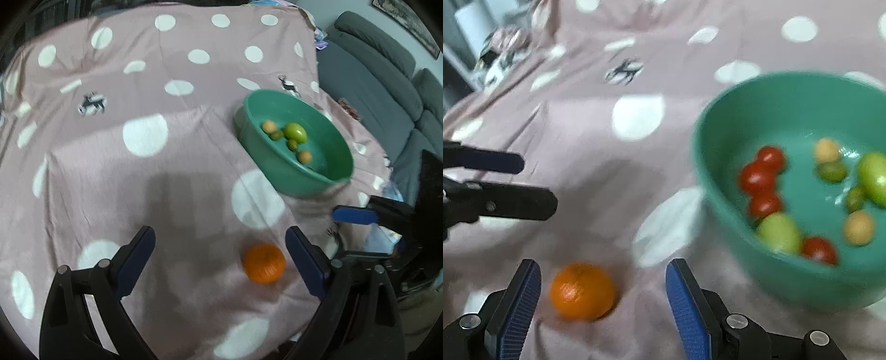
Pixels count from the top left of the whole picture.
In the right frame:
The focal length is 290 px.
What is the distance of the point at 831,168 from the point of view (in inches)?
9.26

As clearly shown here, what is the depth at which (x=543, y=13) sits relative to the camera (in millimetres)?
646

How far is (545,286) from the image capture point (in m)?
0.21

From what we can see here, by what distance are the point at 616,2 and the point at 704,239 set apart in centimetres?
63.0

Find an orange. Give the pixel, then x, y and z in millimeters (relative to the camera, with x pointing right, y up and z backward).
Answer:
(583,290), at (-48, -70, -169)

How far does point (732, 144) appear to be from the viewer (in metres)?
0.25

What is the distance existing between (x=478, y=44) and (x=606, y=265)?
4.229 ft

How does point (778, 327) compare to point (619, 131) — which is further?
point (619, 131)

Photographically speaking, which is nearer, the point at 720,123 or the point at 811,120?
the point at 720,123

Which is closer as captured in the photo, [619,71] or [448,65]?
[619,71]

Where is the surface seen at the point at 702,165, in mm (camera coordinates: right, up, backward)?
(23, 8, -174)

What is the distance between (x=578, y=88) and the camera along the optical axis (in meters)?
0.47

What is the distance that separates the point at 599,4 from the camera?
0.62 m

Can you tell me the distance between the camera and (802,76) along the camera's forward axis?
0.24m

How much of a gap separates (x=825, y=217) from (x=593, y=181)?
229 millimetres

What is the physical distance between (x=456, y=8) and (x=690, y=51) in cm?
137.8

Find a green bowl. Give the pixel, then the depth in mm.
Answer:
[820, 283], 115 mm

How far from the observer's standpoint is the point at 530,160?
0.35 m

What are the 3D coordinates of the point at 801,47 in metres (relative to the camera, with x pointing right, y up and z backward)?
(0.249, 0.225, -0.436)
